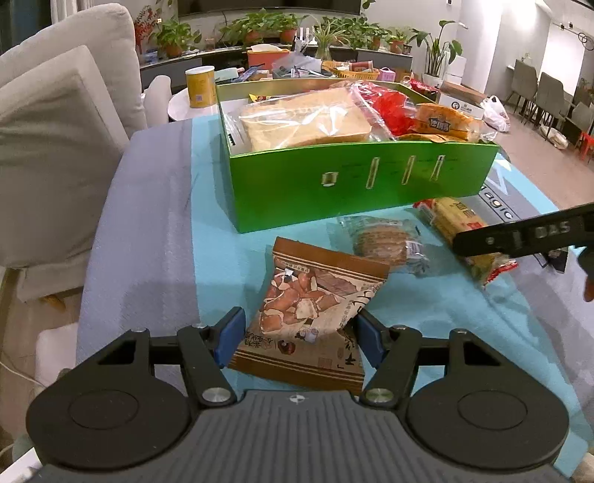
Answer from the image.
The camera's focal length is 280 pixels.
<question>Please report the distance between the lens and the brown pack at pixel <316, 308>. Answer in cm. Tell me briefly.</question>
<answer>The depth is 14.2 cm.</answer>
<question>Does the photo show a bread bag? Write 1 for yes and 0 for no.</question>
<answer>1</answer>
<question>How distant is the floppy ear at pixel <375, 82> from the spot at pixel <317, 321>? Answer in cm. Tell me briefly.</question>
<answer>I don't see a floppy ear.</answer>
